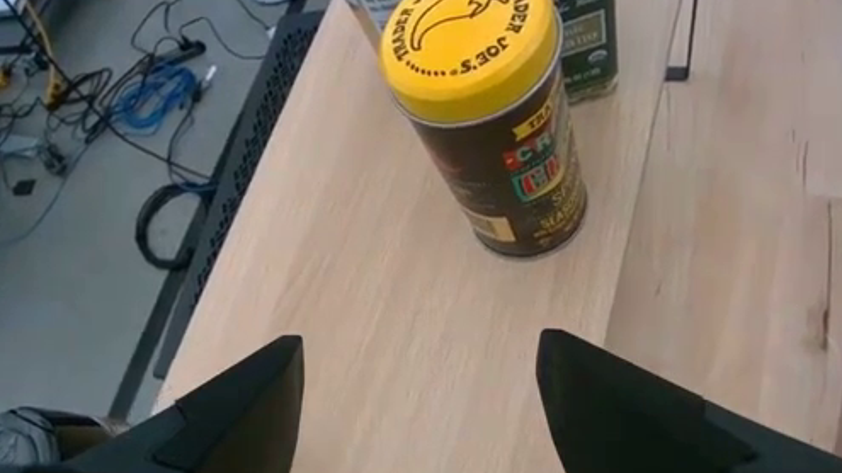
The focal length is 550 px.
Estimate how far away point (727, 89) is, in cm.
37.3
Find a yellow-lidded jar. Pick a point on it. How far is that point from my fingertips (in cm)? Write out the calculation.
Where the fingertips would meet: pixel (429, 358), depth ≈ 11.0 cm
Yellow-lidded jar: pixel (470, 36), depth ≈ 14.1 cm
Ahead = object depth - fingertip depth = 14.1 - 11.0 = 3.1 cm
Right of the fingertips ≈ 1.4 cm
Down from the fingertips ≈ -7.7 cm
Total distance = √(ahead² + right² + down²) = √(3.1² + 1.4² + (-7.7)²) = 8.4 cm
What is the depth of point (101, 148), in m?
1.96
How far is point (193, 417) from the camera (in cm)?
6.9
